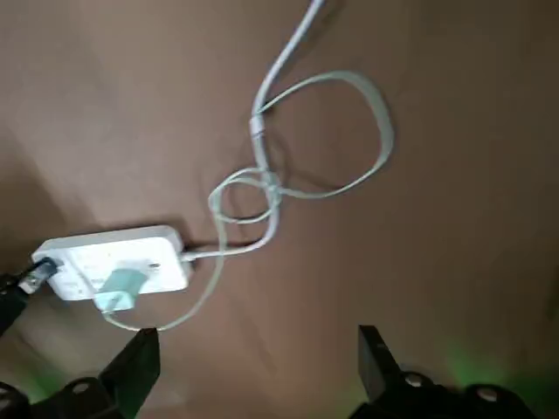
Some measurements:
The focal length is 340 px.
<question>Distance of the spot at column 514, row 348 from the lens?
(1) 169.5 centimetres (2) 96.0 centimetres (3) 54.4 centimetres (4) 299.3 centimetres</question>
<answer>(3)</answer>
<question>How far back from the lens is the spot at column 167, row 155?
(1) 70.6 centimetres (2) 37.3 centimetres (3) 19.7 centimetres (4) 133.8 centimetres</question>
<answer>(2)</answer>
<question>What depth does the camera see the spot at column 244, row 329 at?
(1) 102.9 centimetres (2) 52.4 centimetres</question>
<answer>(2)</answer>
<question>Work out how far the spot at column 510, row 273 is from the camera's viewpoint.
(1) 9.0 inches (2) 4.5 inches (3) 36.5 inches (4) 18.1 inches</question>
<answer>(4)</answer>
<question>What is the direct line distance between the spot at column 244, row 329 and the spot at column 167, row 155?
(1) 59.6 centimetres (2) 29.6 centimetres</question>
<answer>(2)</answer>
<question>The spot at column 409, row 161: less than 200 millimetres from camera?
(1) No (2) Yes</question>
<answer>(1)</answer>
